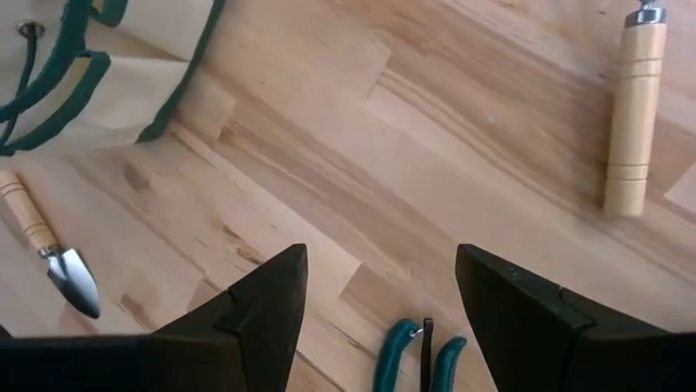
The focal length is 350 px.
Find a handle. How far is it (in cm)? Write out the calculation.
Pixel: (644, 37)
Opposite edges: (621, 216), (645, 26)
Size in pixels = √((645 - 621)² + (216 - 26)²) = 192 px
Actual size ≈ 9.3 cm
Depth = focal length · actual size / size in pixels = 350 · 9.3 / 192 = 17.0 cm
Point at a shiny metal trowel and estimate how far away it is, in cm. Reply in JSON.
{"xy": [71, 277], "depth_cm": 33.6}
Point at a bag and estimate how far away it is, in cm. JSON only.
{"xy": [100, 56], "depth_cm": 18.0}
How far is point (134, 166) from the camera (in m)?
0.30
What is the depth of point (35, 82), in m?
0.15
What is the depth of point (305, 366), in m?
0.27
